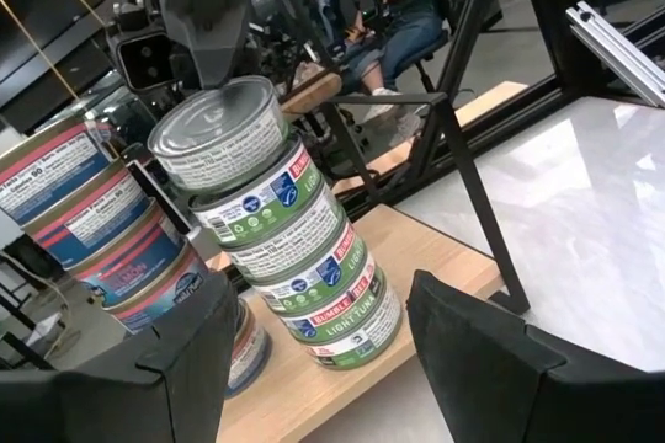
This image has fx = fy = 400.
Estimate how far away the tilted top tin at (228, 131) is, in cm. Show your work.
Actual size ≈ 7.4 cm
Endpoints: (167, 169), (277, 103)
Size in pixels = sqrt((277 - 167)^2 + (169 - 103)^2) = 128 px
Distance = focal length * actual size / size in pixels = 400 * 7.4 / 128 = 23.1 cm
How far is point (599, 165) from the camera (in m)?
0.379
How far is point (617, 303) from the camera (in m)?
0.266
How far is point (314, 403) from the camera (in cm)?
28.2
